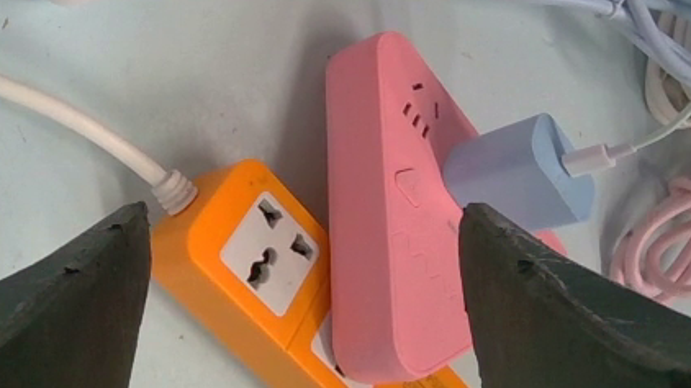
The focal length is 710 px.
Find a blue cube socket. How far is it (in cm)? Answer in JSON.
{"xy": [501, 172], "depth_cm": 26.6}
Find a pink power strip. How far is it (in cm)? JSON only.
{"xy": [395, 117], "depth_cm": 27.4}
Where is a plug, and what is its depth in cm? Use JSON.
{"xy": [241, 251], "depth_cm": 24.9}
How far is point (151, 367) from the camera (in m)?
0.27
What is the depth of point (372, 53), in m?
0.28
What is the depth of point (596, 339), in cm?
7.9
